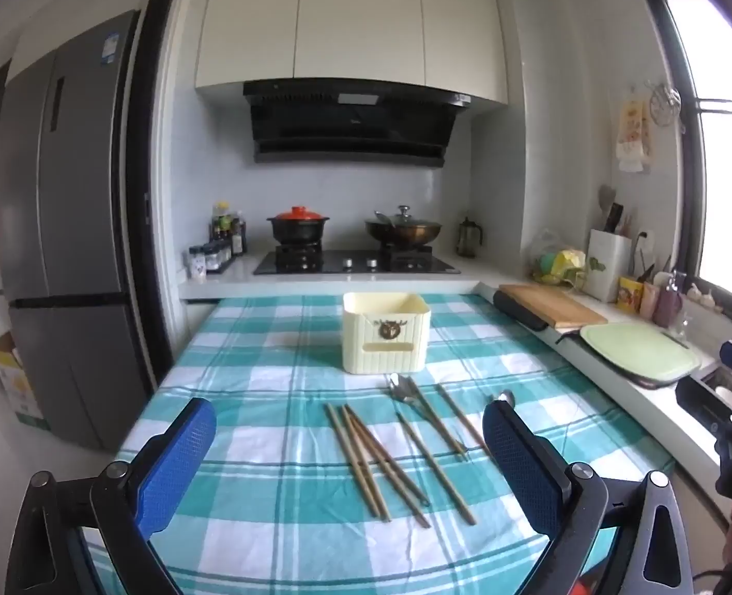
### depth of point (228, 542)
9.6 inches

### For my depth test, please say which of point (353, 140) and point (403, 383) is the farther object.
point (353, 140)

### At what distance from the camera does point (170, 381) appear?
20.5 inches

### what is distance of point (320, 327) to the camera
31.7 inches

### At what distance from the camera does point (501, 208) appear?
50.8 inches

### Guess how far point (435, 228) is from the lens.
49.0 inches

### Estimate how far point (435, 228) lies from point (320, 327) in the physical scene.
27.1 inches

